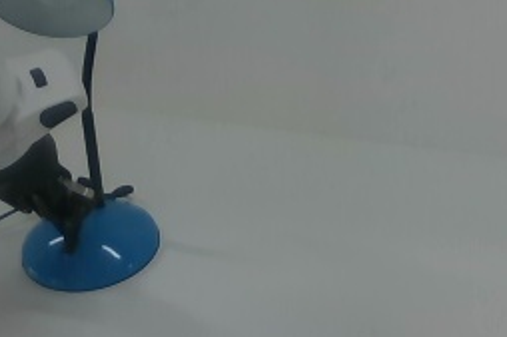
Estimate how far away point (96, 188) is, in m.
1.09
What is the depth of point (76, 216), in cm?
110.9
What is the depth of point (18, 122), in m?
0.98
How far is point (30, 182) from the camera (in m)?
1.04
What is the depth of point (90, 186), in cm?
108.7
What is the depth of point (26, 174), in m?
1.03
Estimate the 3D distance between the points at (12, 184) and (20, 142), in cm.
5.3
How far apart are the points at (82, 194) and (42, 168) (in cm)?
5.2
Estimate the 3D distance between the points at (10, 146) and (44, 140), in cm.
5.6
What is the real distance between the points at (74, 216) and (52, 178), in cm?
6.2
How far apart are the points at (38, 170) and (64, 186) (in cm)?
4.3
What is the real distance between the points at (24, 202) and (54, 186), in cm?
5.6
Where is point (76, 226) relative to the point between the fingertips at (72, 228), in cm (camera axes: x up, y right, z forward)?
0.3, 0.6, -2.4
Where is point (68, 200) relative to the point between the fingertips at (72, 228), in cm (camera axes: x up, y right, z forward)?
2.8, 0.0, -4.5
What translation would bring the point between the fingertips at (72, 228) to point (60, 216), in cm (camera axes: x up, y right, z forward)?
1.4, -0.6, -5.5
